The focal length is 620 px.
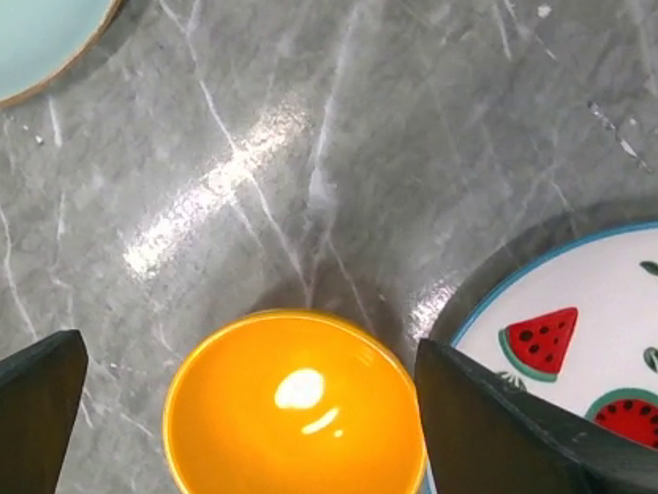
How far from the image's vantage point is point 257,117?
11.40 inches

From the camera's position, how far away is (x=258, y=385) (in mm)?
290

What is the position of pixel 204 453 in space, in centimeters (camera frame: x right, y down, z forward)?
(-5.6, 9.3, 27.1)

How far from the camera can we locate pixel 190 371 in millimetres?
253

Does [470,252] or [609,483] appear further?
[470,252]

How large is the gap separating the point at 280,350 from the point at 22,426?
0.589 ft

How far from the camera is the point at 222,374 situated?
0.901 ft

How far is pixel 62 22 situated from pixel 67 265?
116 millimetres

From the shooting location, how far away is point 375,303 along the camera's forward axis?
0.302 m

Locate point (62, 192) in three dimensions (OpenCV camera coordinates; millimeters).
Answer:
(-133, -27, 300)

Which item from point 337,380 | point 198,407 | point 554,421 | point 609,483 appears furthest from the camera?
point 337,380

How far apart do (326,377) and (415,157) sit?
0.110 meters

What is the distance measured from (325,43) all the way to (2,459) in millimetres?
229

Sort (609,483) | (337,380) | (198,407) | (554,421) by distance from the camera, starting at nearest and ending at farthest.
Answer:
(609,483)
(554,421)
(198,407)
(337,380)

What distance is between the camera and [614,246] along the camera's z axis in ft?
0.903

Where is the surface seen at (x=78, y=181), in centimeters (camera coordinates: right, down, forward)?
(-12.5, -3.3, 29.9)

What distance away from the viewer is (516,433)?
0.297ft

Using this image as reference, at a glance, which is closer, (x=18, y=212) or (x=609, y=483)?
(x=609, y=483)

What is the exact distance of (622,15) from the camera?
27.5cm

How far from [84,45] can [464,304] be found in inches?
8.21

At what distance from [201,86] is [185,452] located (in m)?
0.167

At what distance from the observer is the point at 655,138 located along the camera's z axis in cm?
28.3
